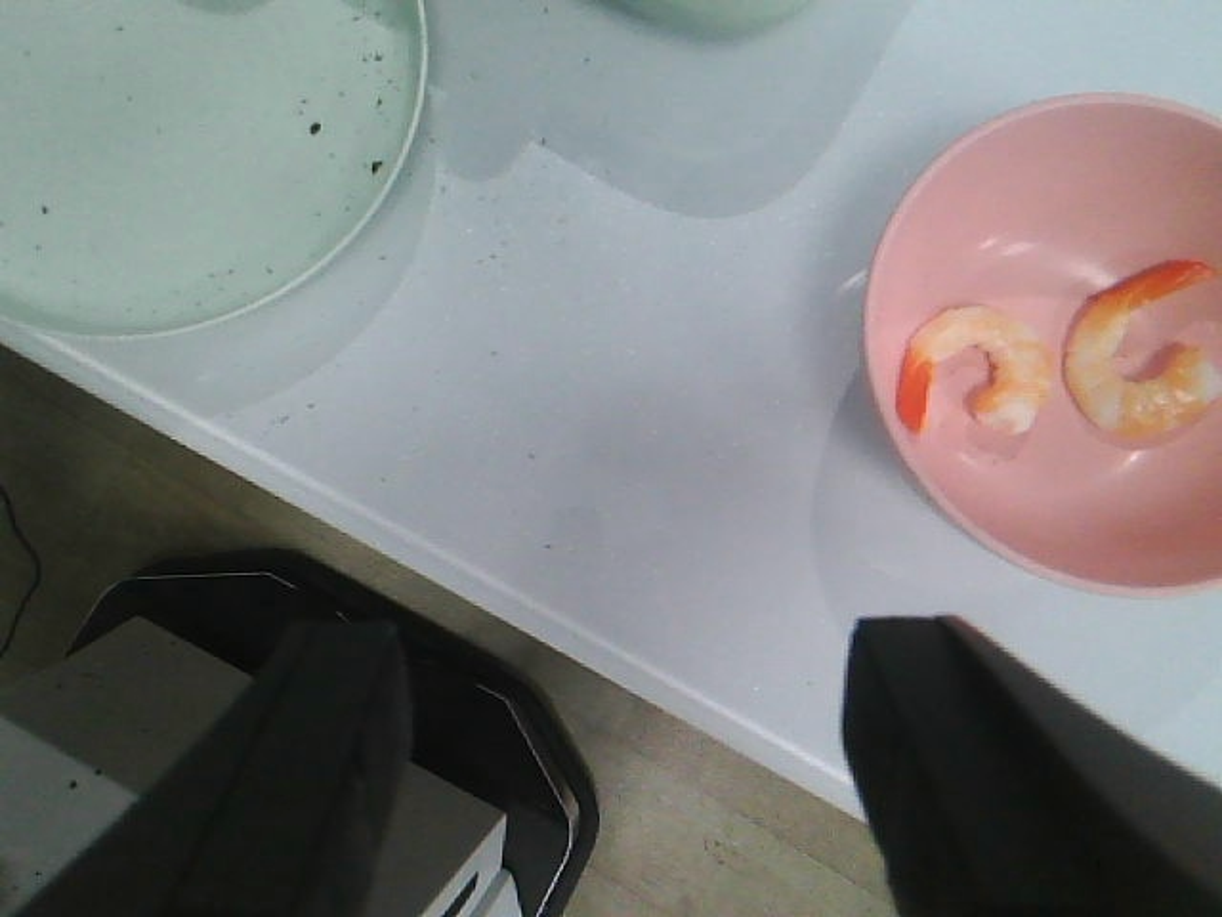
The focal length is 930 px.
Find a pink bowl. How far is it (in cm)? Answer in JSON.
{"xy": [1075, 191], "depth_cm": 27.2}
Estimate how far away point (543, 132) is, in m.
0.309
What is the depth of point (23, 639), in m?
1.024
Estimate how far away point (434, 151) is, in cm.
30.6
